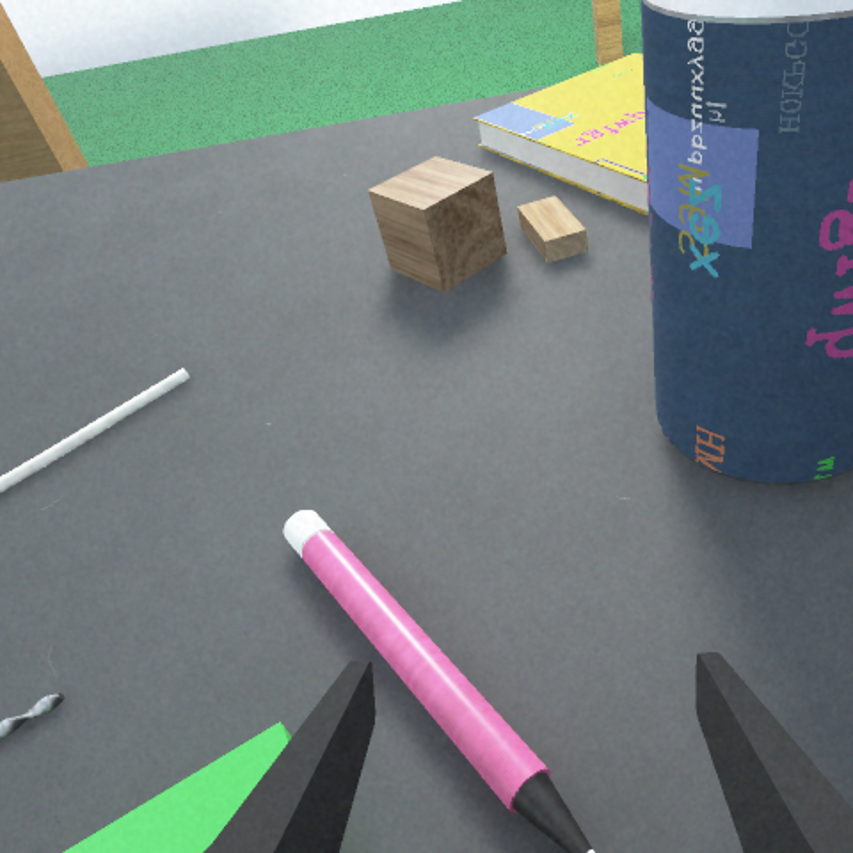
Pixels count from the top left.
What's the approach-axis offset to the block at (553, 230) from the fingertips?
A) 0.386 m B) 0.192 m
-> B
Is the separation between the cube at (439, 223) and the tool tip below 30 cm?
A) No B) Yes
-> B
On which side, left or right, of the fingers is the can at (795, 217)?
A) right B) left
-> A
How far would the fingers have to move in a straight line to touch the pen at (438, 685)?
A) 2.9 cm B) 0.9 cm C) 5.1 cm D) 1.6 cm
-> A
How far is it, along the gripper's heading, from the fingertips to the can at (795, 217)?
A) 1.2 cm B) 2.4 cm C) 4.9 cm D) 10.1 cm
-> B
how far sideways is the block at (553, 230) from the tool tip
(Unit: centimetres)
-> Right: 1.1 cm.
